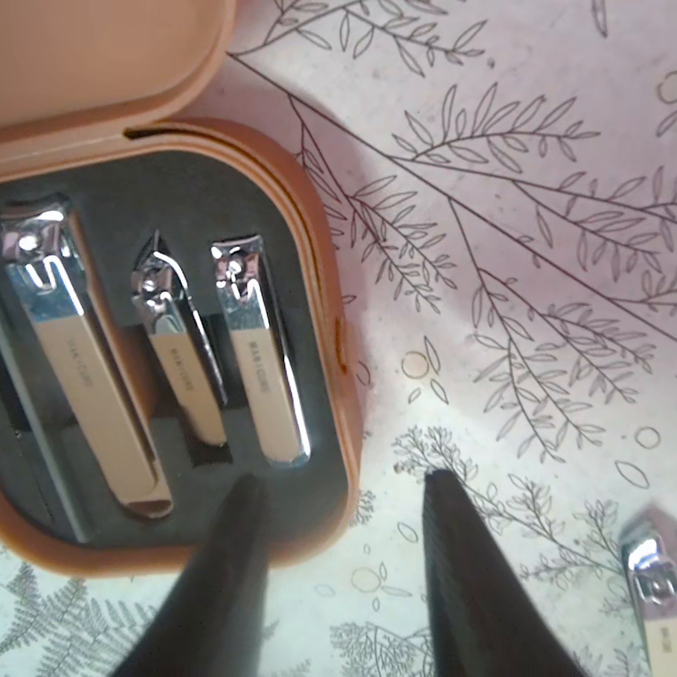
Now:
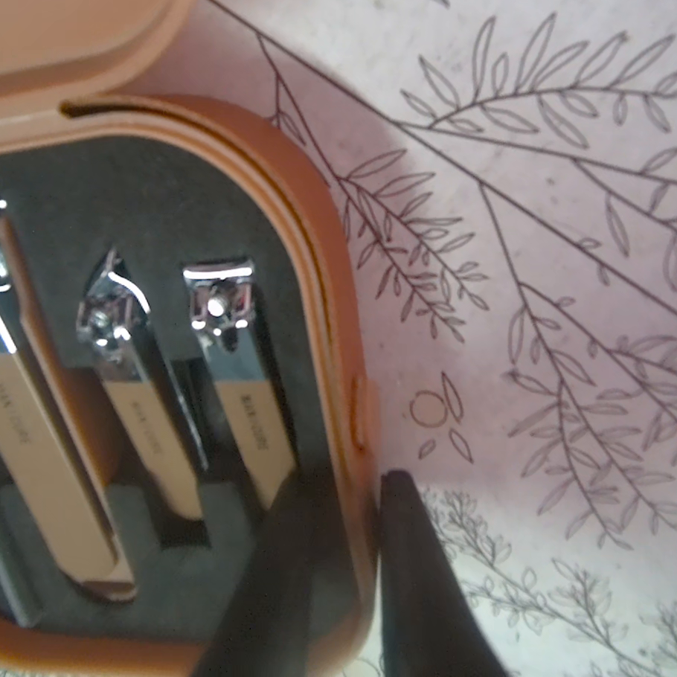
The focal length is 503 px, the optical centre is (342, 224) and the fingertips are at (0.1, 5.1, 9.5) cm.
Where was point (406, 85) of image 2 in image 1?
[396, 130]
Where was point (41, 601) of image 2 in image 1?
[94, 522]
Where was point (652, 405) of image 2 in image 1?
[574, 353]
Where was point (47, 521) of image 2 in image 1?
[102, 452]
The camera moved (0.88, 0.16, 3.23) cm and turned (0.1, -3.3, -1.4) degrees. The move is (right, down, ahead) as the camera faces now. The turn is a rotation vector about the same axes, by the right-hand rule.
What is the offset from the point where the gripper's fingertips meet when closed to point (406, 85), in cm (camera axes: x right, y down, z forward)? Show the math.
Same point in image 1: (396, 130)
Lens distortion: small
Corrected for the turn = (396, 130) rotated by (-0.1, 3.3, 1.4) degrees = (428, 132)
Shift in y = 132 - 85 = 47 px
Pixels from centre = 132 - 224 = -92 px
Depth = (focal length * move down - pixels from centre * move ahead) / shift = (503 * 0.16 - (-92) * 3.23) / 47 = (80.48 - (-297.16)) / 47 = 377.64 / 47 = 8.0 cm
Right of the camera = (x - centre x) * depth / focal length = (406 - 342) * 8.0 / 503 = 1.0 cm
Down from the camera = (y - centre y) * depth / focal length = (85 - 224) * 8.0 / 503 = -2.2 cm
Offset = (right, down, depth) - fingertips = (1.0, -2.2, 8.0) - (0.1, 5.1, 9.5) = (0.9, -7.3, -1.5) cm
Would the fingertips close on that exact spot? no
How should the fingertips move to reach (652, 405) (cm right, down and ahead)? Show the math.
Same point in image 1: (574, 353)
Lens distortion: small
Corrected for the turn = (574, 353) rotated by (-0.1, 3.3, 1.4) degrees = (607, 364)
Shift in x = 607 - 652 = -45 px
Pixels from centre = 607 - 342 = 265 px
Depth = (focal length * move right - pixels from centre * move ahead) / shift = (503 * 0.88 - 265 * 3.23) / (-45) = (442.64 - 855.95) / (-45) = -413.31 / (-45) = 9.2 cm
Right of the camera ≈ 5.7 cm
Down from the camera ≈ 3.1 cm
Offset = (right, down, depth) - fingertips = (5.7, 3.1, 9.2) - (0.1, 5.1, 9.5) = (5.6, -2.0, -0.3) cm
Would the fingertips close on that exact spot? no
